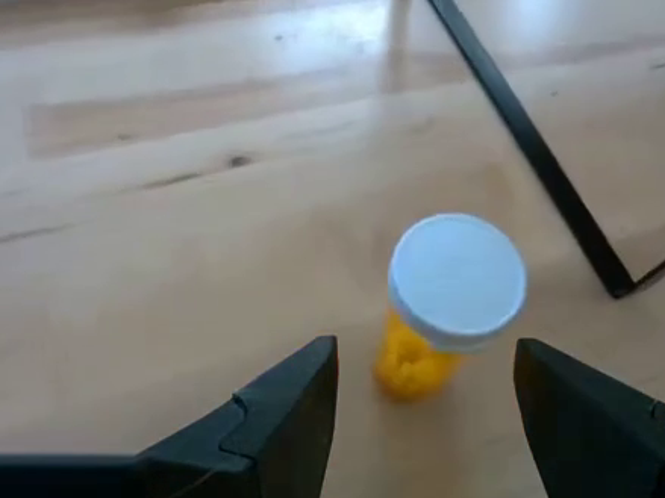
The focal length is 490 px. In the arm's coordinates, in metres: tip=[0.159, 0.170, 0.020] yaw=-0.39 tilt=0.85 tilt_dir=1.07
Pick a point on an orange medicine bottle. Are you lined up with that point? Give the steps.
Orange medicine bottle: at (455, 295)
Where the gripper would land if lowered straight down: (436, 361)
Offset right in the picture ≈ -0.002 m
Offset up in the picture ≈ 0.004 m
Picture right, in the arm's axes = (cos(yaw), sin(yaw)) = (cos(-0.39), sin(-0.39)) = (0.925, -0.380)
Picture up, in the arm's axes = (-sin(yaw), cos(yaw)) = (0.380, 0.925)
Move = offset right × picture right + offset up × picture up = -0.002 × (0.925, -0.380) + 0.004 × (0.380, 0.925) = (0.000, 0.004) m
New position = tip + move = (0.159, 0.170) + (0.000, 0.004) = (0.159, 0.174) m
Length of the move = √(0.000² + 0.004²) = 0.004 m
Lined up (within 0.02 m)? 0.004 < 0.02, so yes
